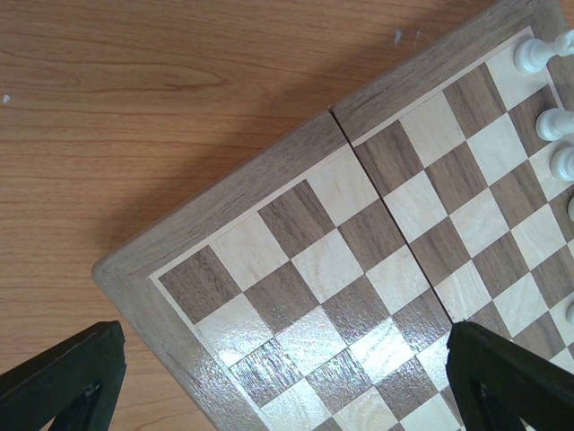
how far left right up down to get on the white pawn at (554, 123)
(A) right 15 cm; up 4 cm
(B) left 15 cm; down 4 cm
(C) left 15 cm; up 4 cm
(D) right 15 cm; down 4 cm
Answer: (A)
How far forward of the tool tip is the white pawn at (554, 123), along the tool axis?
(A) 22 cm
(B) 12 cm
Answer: (B)
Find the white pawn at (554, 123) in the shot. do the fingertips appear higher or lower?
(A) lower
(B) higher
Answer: (A)
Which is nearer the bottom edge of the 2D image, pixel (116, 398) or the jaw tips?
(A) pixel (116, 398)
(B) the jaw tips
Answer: (A)
